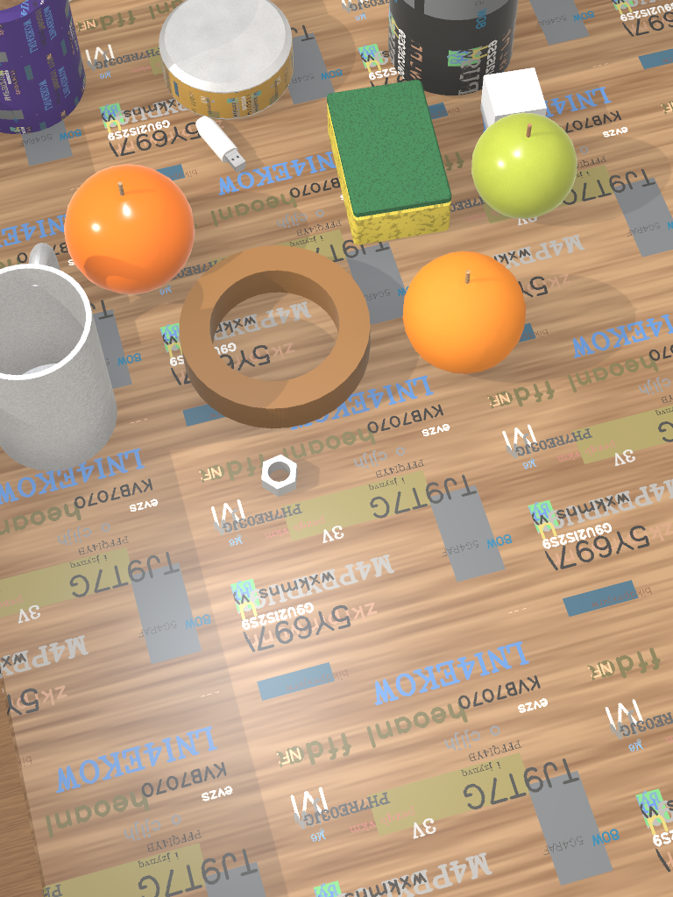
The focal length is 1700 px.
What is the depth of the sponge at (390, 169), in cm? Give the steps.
Physical size ≈ 9.8 cm
Edges: (372, 87), (406, 236)
Apparent size = √((406 - 372)² + (236 - 87)²) = 153 px
Depth = focal length · physical size / apparent size = 1700 · 9.8 / 153 = 108.9 cm
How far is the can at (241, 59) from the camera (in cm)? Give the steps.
Physical size ≈ 8.3 cm
Edges: (161, 59), (293, 59)
Apparent size = 293 - 161 = 132 px
Depth = focal length · physical size / apparent size = 1700 · 8.3 / 132 = 106.9 cm
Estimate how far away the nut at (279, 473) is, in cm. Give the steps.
Physical size ≈ 2.4 cm
Edges: (279, 455), (279, 496)
Apparent size = 496 - 455 = 41 px
Depth = focal length · physical size / apparent size = 1700 · 2.4 / 41 = 99.5 cm
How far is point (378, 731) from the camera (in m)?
0.901
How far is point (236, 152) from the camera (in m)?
1.067
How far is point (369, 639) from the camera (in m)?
0.925
